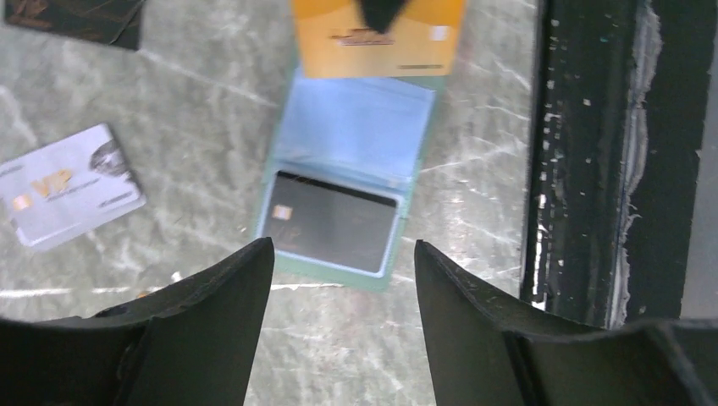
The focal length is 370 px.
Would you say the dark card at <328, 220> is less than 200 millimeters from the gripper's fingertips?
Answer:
yes
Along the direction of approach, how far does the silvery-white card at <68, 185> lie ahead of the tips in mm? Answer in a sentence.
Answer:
Projected onto the approach axis, the distance from the fingertips to the silvery-white card at <68, 185> comes to 83 millimeters.
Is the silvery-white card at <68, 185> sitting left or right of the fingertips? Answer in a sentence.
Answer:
In this image, the silvery-white card at <68, 185> sits on the gripper's left.
